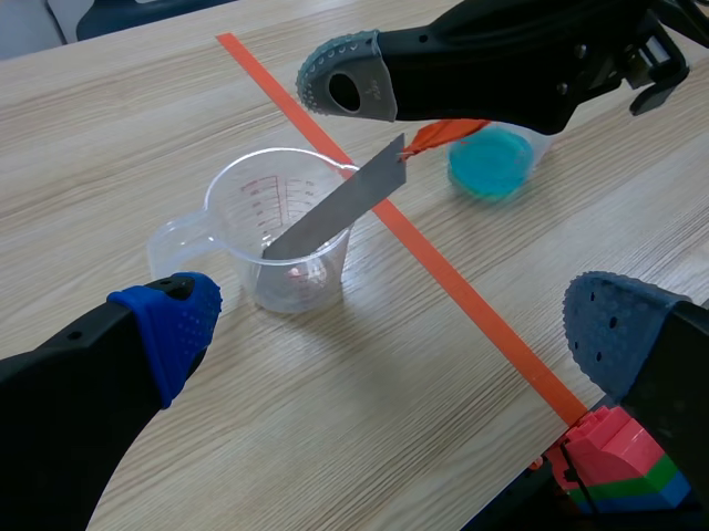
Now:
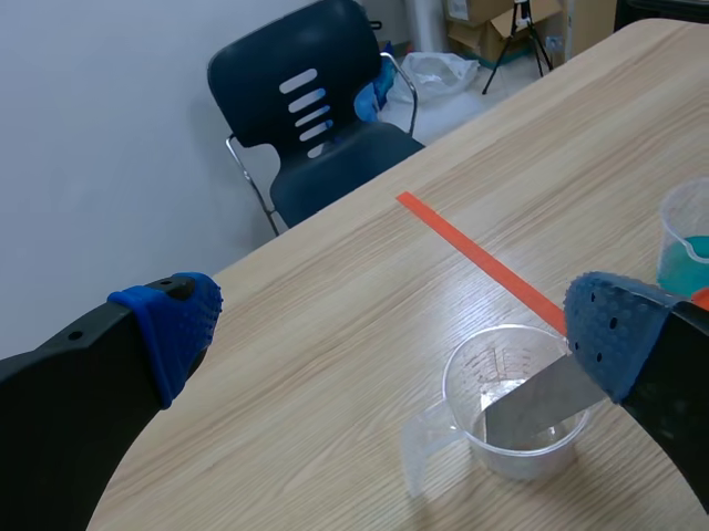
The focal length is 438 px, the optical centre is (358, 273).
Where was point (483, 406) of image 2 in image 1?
[262, 247]
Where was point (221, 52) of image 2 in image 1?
out of view
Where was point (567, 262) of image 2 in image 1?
[376, 131]
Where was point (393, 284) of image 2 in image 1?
[193, 123]
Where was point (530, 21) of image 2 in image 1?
out of view
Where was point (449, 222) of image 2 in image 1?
[269, 73]
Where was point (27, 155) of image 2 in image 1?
out of view
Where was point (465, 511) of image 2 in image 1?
[223, 343]
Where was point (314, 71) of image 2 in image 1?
out of view
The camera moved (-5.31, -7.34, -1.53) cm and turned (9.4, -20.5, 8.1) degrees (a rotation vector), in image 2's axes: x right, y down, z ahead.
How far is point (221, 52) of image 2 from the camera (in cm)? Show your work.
Same point in image 1: out of view, so can't triangulate
Depth by eye ≈ 107.2 cm
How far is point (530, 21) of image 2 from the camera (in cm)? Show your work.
Same point in image 1: out of view, so can't triangulate
Depth by eye ≈ 205.8 cm
